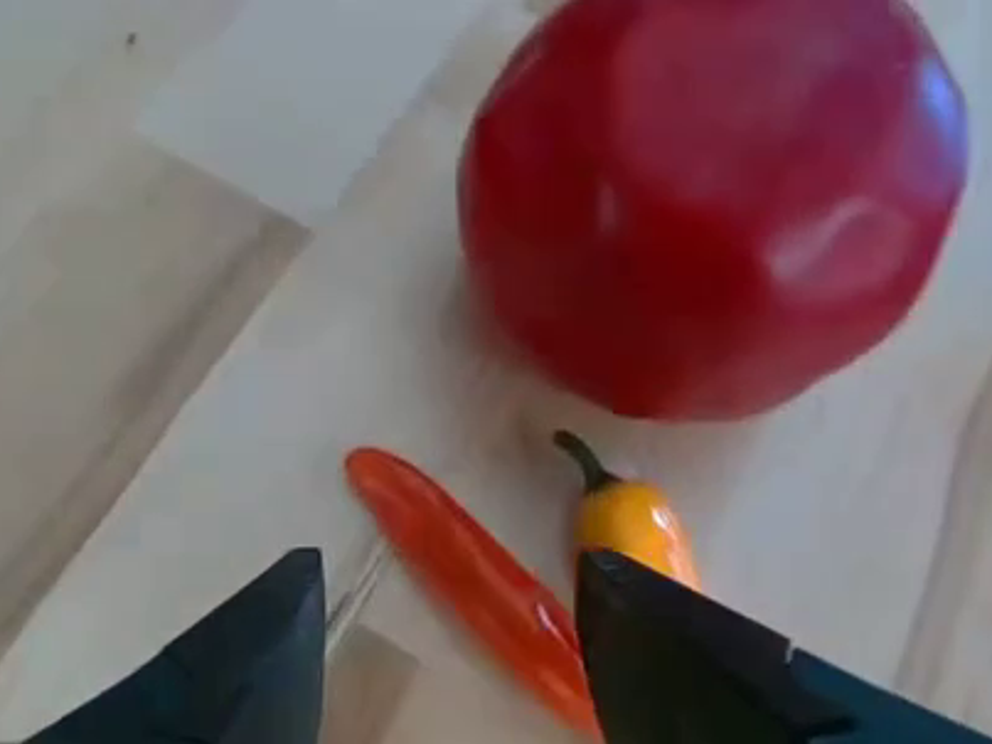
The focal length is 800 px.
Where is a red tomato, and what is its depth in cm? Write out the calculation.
Position in the image: (710, 200)
Edges: (461, 210), (956, 210)
Size in the image = 956 - 461 = 495 px
True size ≈ 6.0 cm
Depth = focal length * true size / size in the image = 800 * 6.0 / 495 = 9.7 cm
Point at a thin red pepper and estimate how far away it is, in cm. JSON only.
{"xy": [468, 587], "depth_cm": 12.1}
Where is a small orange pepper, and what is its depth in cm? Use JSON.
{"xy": [631, 523], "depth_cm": 12.2}
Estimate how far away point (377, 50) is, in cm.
15.7
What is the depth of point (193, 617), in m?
0.123
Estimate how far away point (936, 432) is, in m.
0.140
